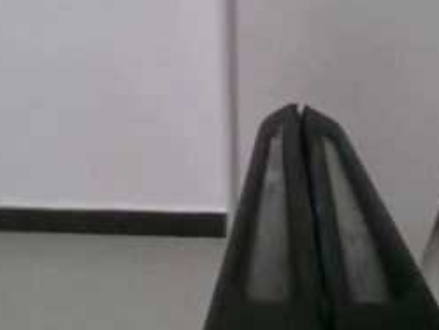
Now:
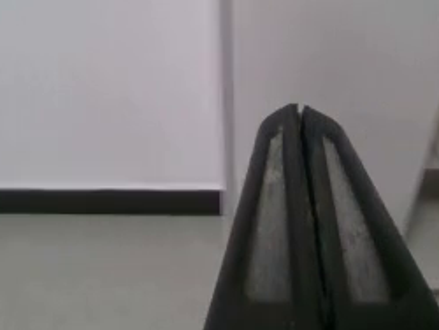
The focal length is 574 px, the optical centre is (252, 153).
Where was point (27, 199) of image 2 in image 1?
[29, 218]
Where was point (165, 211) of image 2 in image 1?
[171, 233]
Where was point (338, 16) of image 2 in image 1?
[352, 50]
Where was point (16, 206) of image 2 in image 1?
[18, 225]
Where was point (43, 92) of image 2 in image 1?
[46, 111]
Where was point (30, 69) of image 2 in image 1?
[33, 88]
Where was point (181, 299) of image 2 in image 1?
[184, 327]
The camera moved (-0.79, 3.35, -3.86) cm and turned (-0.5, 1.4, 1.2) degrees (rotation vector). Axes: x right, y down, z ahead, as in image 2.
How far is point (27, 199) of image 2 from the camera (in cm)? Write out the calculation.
Same point in image 1: (29, 218)
Lens distortion: small
Without the rotation = (29, 218) rotated by (0.5, -1.4, -1.2) degrees = (14, 218)
Shift in y = 218 - 199 = 19 px
Pixels from centre = 218 - 153 = 65 px
Depth = (focal length * move down - pixels from centre * move ahead) / shift = (574 * 3.35 - 65 * (-3.86)) / 19 = (1922.9 - (-250.9)) / 19 = 2173.8 / 19 = 114.4 cm
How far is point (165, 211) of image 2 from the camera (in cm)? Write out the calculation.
Same point in image 1: (171, 233)
Lens distortion: small
Without the rotation = (171, 233) rotated by (0.5, -1.4, -1.2) degrees = (158, 230)
Shift in y = 230 - 211 = 19 px
Pixels from centre = 230 - 153 = 77 px
Depth = (focal length * move down - pixels from centre * move ahead) / shift = (574 * 3.35 - 77 * (-3.86)) / 19 = (1922.9 - (-297.22)) / 19 = 2220.12 / 19 = 116.8 cm
